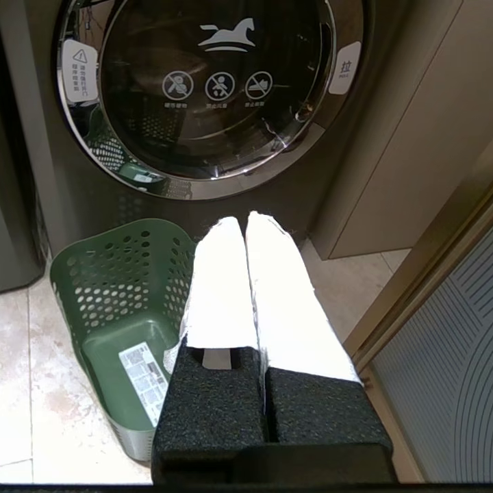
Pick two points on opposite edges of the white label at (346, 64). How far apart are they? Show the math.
True size ≈ 8.7 cm
Opposite edges: (339, 94), (351, 44)
Size in pixels = √((351 - 339)² + (94 - 44)²) = 51 px
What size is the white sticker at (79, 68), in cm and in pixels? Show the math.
True size ≈ 9.1 cm
Opposite edges: (79, 41), (80, 101)
Size in pixels = √((80 - 79)² + (101 - 41)²) = 60 px
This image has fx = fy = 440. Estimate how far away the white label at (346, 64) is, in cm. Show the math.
Distance from the camera = focal length × true size / size in pixels = 440 × 8.7 / 51 = 75.1 cm
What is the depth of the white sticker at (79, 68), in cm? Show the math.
Distance from the camera = focal length × true size / size in pixels = 440 × 9.1 / 60 = 66.7 cm
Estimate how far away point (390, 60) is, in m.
0.823
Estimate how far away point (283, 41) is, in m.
0.723
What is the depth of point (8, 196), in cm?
87.0
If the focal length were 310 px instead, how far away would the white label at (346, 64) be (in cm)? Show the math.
Distance from the camera = focal length × true size / size in pixels = 310 × 8.7 / 51 = 52.9 cm
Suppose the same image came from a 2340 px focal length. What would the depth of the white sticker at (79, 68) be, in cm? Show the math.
Distance from the camera = focal length × true size / size in pixels = 2340 × 9.1 / 60 = 354.9 cm
